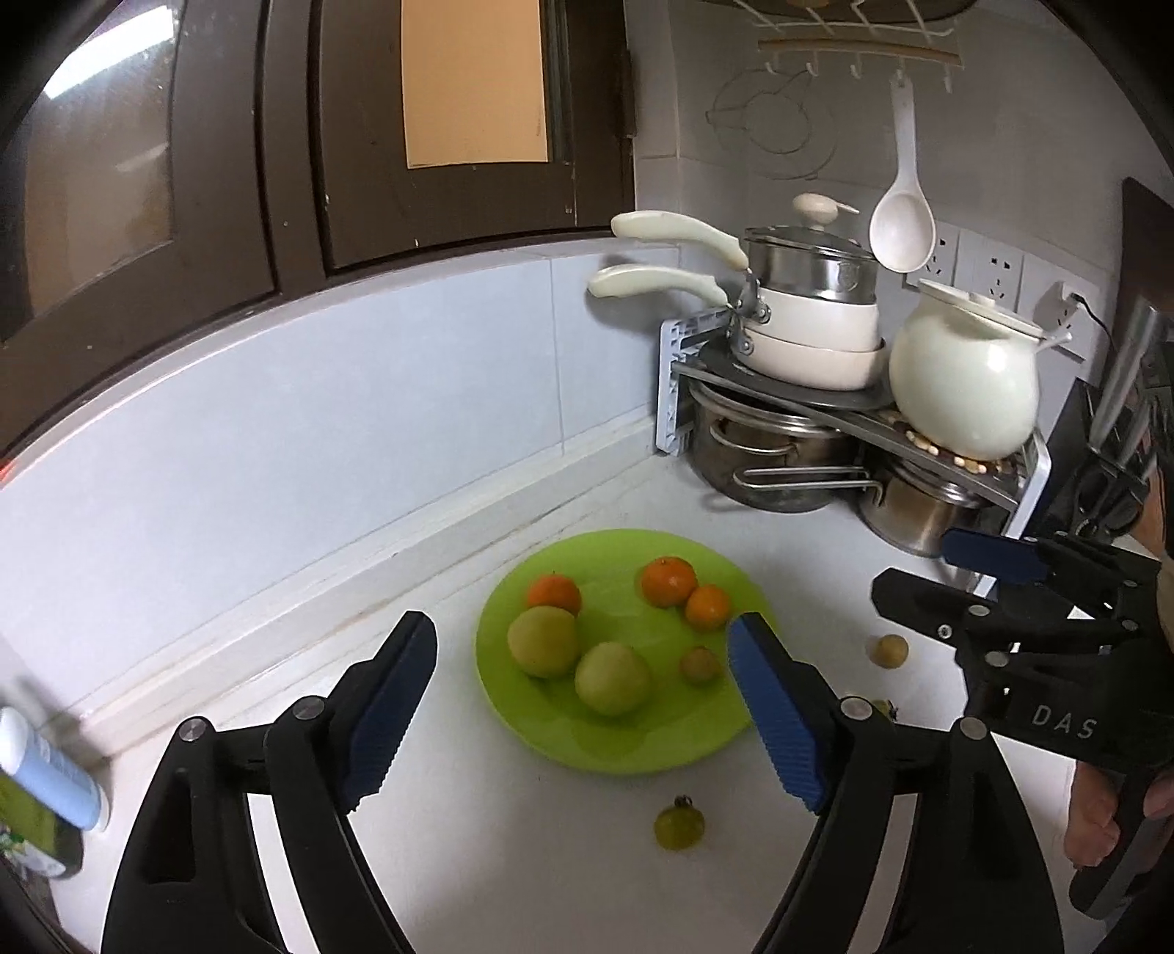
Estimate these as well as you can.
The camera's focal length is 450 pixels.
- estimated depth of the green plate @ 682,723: 0.261 m
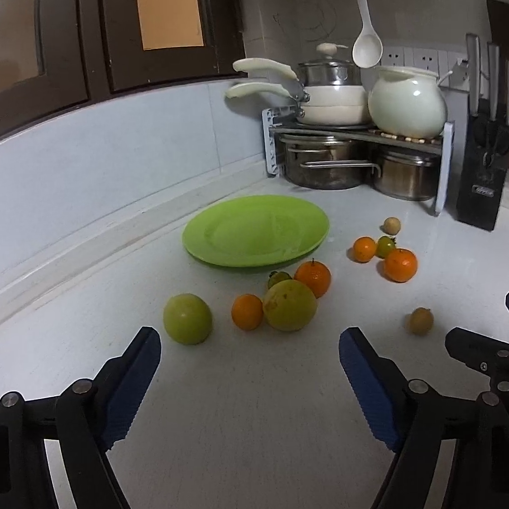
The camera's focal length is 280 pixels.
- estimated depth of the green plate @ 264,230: 0.437 m
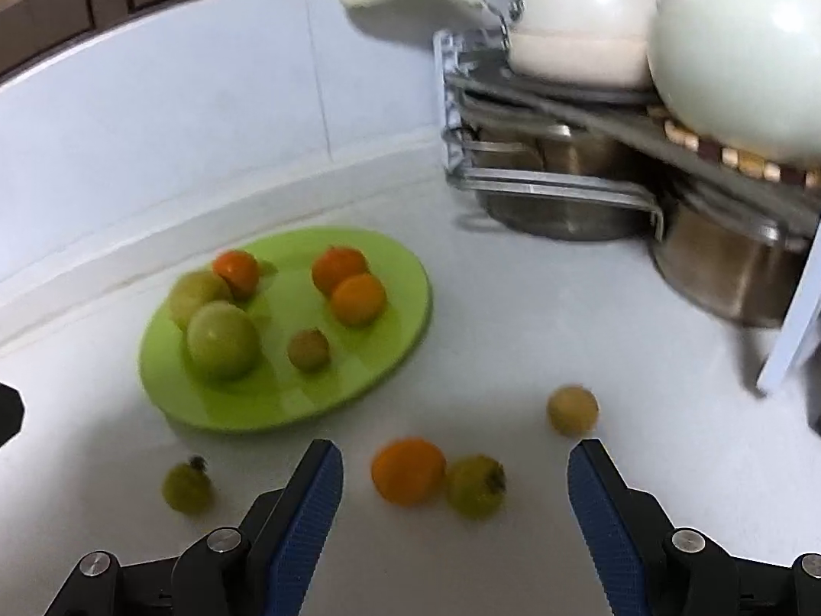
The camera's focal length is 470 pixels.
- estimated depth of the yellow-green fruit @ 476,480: 0.204 m
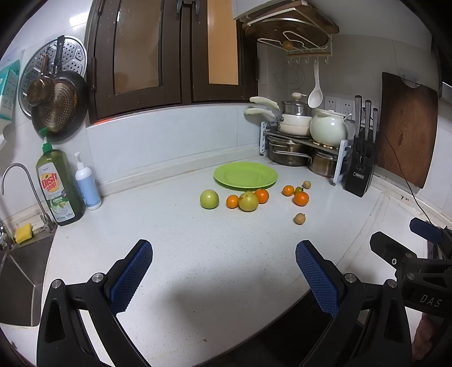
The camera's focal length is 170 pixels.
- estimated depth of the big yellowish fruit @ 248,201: 0.416 m
